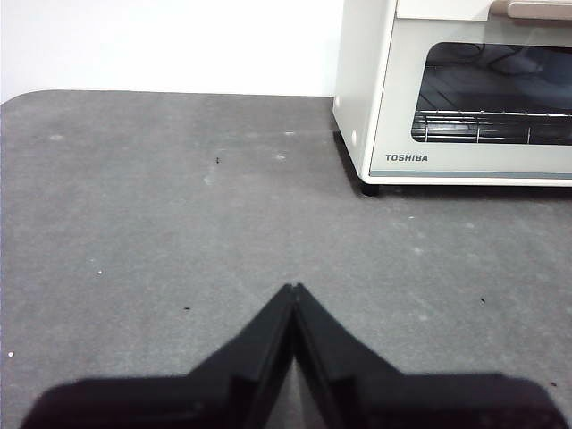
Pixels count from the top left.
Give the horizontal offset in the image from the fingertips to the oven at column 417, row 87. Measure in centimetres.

The left-right offset of the oven at column 417, row 87 with respect to the end effector is 10.7cm right.

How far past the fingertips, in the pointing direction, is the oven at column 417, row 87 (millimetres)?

Counting only the direction the gripper points, the oven at column 417, row 87 is ahead of the jaw tips by 262mm.

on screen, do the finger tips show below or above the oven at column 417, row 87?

The finger tips appear below the oven at column 417, row 87 in the picture.

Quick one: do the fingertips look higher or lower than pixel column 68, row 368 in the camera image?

In the camera image, the fingertips appear higher than pixel column 68, row 368.

